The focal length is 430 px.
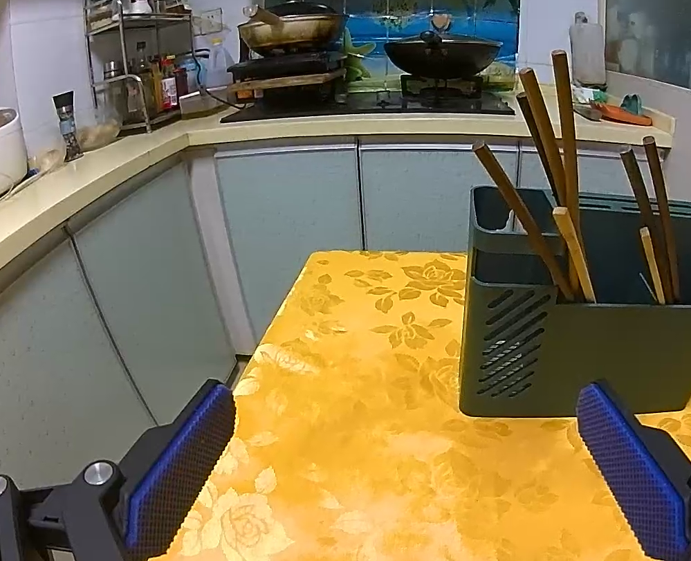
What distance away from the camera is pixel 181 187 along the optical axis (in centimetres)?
101.0

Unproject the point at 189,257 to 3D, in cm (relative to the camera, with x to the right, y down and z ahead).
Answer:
(-41.4, -5.7, 107.6)

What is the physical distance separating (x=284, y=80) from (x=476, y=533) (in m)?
1.028

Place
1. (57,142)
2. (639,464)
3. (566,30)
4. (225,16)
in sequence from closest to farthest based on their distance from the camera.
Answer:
(639,464) < (57,142) < (566,30) < (225,16)

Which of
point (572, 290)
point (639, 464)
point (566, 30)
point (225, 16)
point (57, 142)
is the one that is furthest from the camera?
point (225, 16)

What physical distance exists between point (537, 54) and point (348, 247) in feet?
3.070

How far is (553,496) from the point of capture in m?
0.241

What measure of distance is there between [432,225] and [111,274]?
72.9 centimetres

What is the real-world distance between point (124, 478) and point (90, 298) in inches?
30.26

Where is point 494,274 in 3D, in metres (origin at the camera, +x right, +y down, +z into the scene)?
(0.092, -0.004, 0.253)

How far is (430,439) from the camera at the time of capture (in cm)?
30.4

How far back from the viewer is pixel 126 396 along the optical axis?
799 mm

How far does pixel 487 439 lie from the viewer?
0.970 feet

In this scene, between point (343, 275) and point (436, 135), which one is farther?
point (436, 135)

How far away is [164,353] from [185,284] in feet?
0.638

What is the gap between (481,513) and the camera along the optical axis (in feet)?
0.795

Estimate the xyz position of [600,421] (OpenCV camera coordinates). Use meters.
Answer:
(0.062, 0.036, 0.088)

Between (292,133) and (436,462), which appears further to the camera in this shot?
(292,133)

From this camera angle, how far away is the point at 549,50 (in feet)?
3.853

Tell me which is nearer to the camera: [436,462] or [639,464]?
[639,464]

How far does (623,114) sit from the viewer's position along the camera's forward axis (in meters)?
0.819

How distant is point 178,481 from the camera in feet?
0.266

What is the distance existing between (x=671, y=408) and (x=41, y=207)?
88.5 cm
